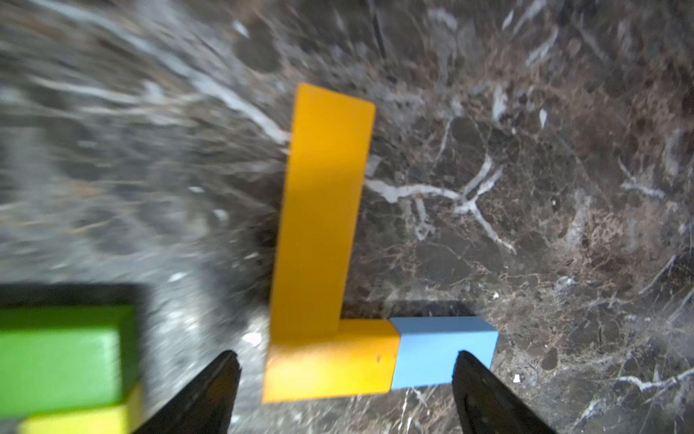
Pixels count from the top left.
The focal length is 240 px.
**Give me the depth of the blue bar seen at (x=432, y=338). Measure in cm. Roughly is fine. Tell me briefly.**
That's 12 cm.

**How far must the fingertips go to be at the green block in cm? Roughly is fine. Tell me briefly.**
Around 9 cm, I'd say.

**distance left right from fingers to the blue bar seen at (x=432, y=338) in cm? Roughly is fine. Tell me briefly.**
Roughly 4 cm to the right for the blue bar seen at (x=432, y=338).

**Along the gripper frame's vertical axis, how far is the yellow bar seen at (x=333, y=118) from where the gripper points in cm? Roughly is fine. Tell me briefly.**
It's 8 cm up.

**Measured only along the gripper's pointing direction, how far away from the fingertips is the yellow bar seen at (x=333, y=118) in cm? Roughly is fine. Tell me briefly.**
3 cm along the approach axis.

